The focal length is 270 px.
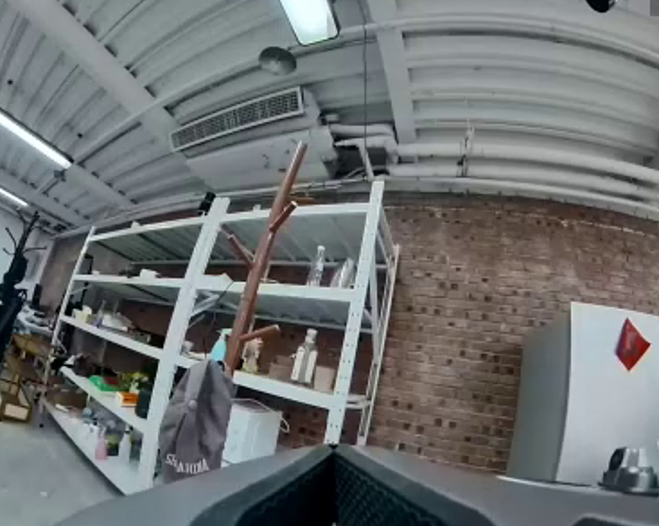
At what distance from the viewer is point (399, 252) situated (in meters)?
1.78

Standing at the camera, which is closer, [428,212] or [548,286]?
[548,286]

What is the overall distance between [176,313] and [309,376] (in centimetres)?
83.0

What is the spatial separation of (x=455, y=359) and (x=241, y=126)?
6.684 feet

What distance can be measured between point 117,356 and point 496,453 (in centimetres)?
335.1

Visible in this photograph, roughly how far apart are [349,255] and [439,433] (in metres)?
1.17

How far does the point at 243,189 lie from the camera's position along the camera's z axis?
2422mm

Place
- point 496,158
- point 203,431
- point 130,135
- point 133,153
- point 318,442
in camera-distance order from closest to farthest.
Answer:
point 203,431, point 318,442, point 496,158, point 130,135, point 133,153

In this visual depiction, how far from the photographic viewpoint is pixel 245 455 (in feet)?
3.10

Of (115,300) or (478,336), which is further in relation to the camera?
(115,300)

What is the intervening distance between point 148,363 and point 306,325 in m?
1.35

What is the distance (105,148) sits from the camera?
250.7 cm

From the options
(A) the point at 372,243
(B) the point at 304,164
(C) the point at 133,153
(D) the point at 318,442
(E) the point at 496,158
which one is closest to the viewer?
(A) the point at 372,243

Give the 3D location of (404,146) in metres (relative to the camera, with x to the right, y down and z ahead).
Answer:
(0.456, -0.728, 1.626)

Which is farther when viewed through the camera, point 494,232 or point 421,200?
point 421,200

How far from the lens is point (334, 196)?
2128 millimetres

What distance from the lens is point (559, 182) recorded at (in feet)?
4.77

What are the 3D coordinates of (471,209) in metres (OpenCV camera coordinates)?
(0.969, -0.396, 1.772)

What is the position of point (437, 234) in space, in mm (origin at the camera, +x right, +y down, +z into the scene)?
(714, -206, 1761)

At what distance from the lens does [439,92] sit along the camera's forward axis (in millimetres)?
1602

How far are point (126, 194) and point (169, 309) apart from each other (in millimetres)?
2325

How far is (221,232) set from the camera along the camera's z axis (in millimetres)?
1710

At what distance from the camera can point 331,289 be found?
1.08 meters
